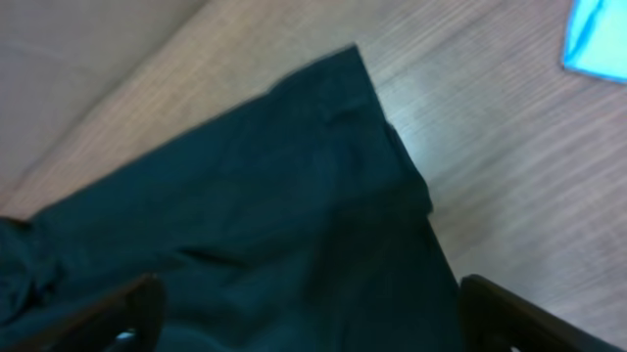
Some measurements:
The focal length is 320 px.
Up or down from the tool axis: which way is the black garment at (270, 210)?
Down.
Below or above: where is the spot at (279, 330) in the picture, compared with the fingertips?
Below.
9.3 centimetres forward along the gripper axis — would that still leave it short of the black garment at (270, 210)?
Yep.
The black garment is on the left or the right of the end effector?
Left.
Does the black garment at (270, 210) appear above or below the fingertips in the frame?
Above.
